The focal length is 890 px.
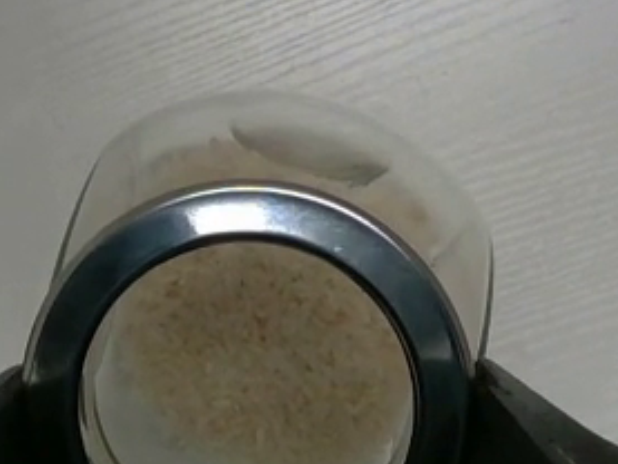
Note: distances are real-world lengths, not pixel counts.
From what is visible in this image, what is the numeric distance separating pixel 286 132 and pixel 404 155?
0.103 feet

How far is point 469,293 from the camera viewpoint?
23.3 centimetres

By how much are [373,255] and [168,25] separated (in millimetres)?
125

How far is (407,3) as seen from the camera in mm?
231

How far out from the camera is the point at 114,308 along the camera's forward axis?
0.13 metres

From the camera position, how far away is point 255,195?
0.420ft

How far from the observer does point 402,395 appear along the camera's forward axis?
135mm

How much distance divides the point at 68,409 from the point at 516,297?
14.1cm

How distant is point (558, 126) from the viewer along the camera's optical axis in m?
0.23

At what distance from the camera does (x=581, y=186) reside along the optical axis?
0.23m

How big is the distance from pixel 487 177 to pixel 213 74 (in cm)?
7.7

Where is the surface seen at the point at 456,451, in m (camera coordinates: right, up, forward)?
(0.022, -0.033, 0.130)

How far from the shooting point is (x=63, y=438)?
0.422 feet

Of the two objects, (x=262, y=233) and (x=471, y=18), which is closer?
(x=262, y=233)

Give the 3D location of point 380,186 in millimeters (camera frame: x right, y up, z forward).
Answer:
(18, 12, 230)

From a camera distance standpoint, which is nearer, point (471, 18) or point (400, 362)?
point (400, 362)

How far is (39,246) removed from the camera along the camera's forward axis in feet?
0.76

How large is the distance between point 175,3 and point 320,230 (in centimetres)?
12.3

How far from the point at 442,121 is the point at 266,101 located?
0.05 m

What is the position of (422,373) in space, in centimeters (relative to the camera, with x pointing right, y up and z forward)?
(1.7, -2.1, 12.9)
